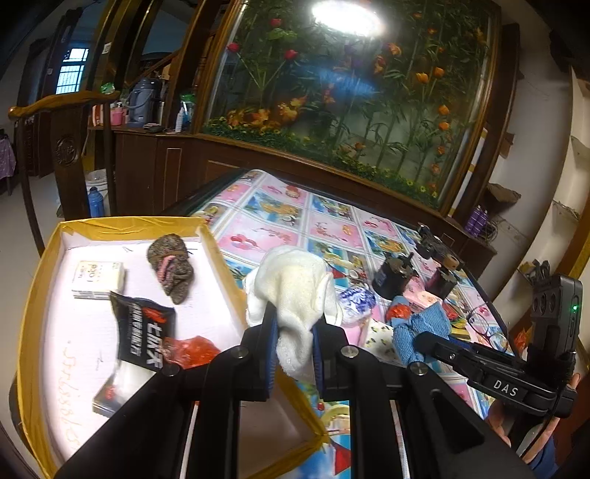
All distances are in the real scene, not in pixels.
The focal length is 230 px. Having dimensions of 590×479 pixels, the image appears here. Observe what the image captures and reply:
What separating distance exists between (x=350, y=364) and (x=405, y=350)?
5.40 inches

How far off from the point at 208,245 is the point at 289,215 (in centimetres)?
26.4

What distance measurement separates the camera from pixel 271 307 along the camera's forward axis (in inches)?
4.32

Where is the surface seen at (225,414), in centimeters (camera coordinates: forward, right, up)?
(4.9, -1.9, -4.7)

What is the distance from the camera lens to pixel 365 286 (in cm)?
38.2

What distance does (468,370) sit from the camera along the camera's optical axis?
4.43 inches

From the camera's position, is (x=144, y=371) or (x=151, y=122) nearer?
(x=144, y=371)

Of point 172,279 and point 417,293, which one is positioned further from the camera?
point 417,293

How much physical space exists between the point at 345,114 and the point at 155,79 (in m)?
1.430

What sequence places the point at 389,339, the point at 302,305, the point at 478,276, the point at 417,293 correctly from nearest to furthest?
1. the point at 302,305
2. the point at 389,339
3. the point at 417,293
4. the point at 478,276

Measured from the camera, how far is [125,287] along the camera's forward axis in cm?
20.9

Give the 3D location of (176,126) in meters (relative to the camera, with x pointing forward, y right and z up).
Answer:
(1.234, -0.809, 0.835)

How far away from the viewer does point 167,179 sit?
1337 millimetres

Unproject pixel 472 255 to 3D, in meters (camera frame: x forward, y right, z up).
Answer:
(1.343, 1.369, -0.056)

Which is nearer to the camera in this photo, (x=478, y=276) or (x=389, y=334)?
(x=389, y=334)

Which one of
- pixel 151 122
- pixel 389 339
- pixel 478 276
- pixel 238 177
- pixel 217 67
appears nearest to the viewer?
pixel 389 339

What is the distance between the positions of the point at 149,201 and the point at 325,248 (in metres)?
1.445

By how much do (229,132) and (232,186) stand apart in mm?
995

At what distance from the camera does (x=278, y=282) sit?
0.376ft

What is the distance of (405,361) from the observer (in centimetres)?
16.9

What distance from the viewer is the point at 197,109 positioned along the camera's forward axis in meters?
1.179

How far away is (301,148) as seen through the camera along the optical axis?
1349 millimetres

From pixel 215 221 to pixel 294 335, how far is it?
33.8 cm
